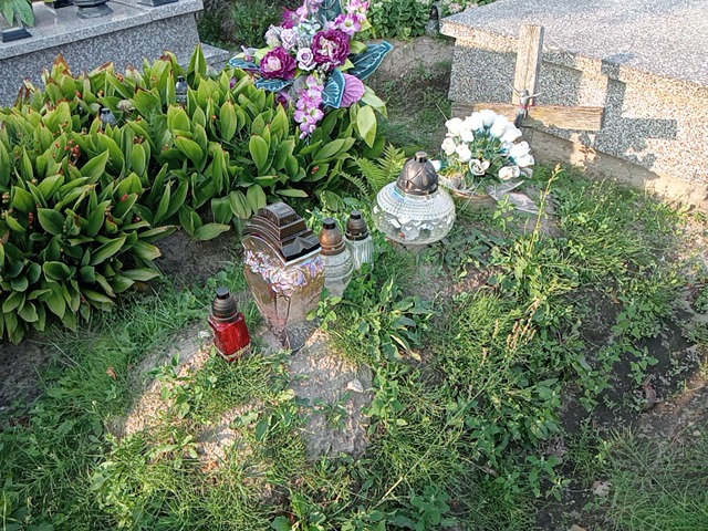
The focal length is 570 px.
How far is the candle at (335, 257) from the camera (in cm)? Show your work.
Edges: (332, 218), (341, 297)
True span ≈ 20.9 cm
Span in the image = √((341 - 332)² + (297 - 218)²) = 80 px
Depth = focal length × true span / span in the image = 570 × 20.9 / 80 = 148.9 cm
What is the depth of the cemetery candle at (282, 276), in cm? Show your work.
Edges: (273, 203), (294, 350)
True span ≈ 34.8 cm
Span in the image = √((294 - 273)² + (350 - 203)²) = 148 px
Depth = focal length × true span / span in the image = 570 × 34.8 / 148 = 134.0 cm
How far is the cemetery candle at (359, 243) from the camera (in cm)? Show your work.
Edges: (352, 211), (368, 264)
True span ≈ 15.6 cm
Span in the image = √((368 - 352)² + (264 - 211)²) = 55 px
Depth = focal length × true span / span in the image = 570 × 15.6 / 55 = 161.7 cm
